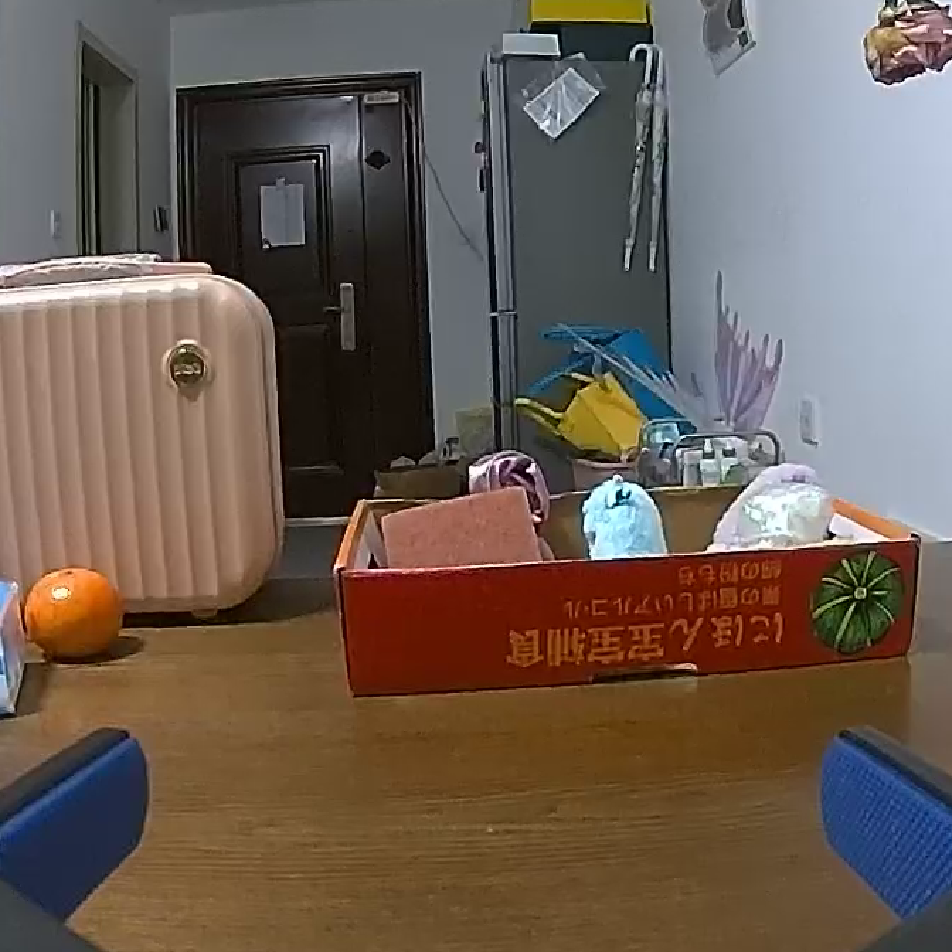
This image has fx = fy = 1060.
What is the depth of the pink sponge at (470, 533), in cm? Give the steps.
Actual size ~ 9.8 cm
Edges: (386, 549), (533, 522)
Size in pixels = sqrt((533 - 386)**2 + (549 - 522)**2) = 149 px
Distance from the camera = focal length * actual size / size in pixels = 1060 * 9.8 / 149 = 69.7 cm
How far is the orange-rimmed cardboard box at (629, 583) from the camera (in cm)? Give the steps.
Actual size ~ 32.6 cm
Edges: (338, 599), (917, 569)
Size in pixels = sqrt((917 - 338)**2 + (599 - 569)**2) = 580 px
Distance from the camera = focal length * actual size / size in pixels = 1060 * 32.6 / 580 = 59.6 cm
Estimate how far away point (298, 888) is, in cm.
36.5
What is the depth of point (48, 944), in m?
0.07
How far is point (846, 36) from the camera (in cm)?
175.1
